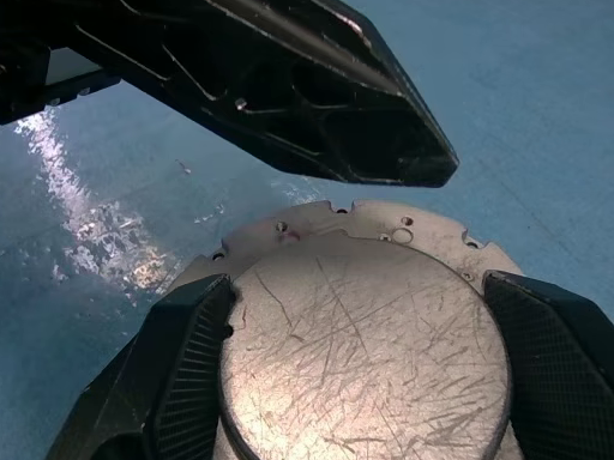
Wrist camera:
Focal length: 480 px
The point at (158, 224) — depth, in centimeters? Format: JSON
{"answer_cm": 17}
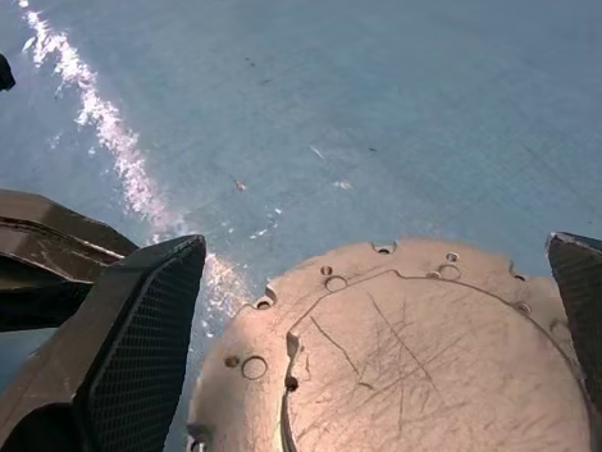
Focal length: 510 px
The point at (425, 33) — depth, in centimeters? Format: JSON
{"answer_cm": 27}
